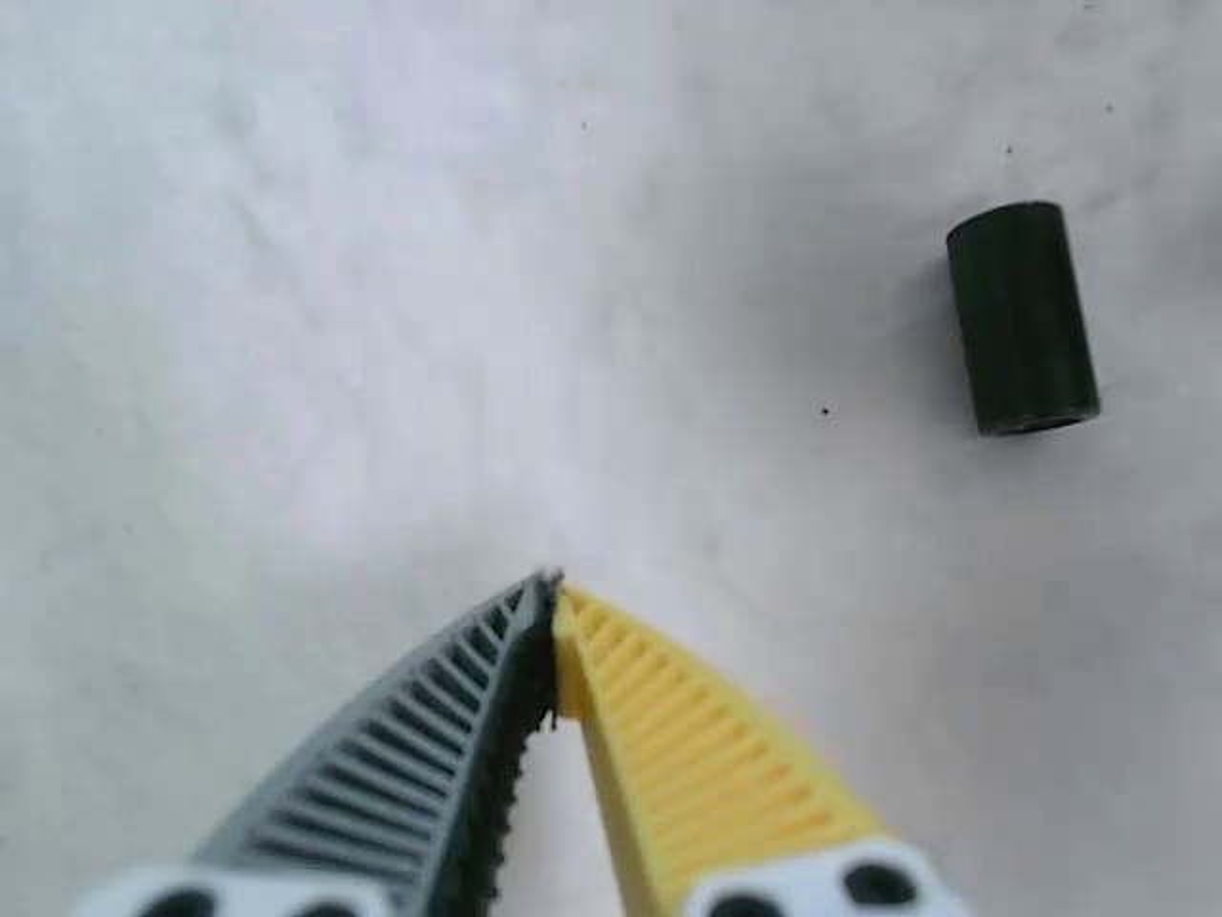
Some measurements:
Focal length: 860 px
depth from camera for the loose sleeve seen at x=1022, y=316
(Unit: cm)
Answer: 14.0
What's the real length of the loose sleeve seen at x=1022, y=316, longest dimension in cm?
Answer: 3.8
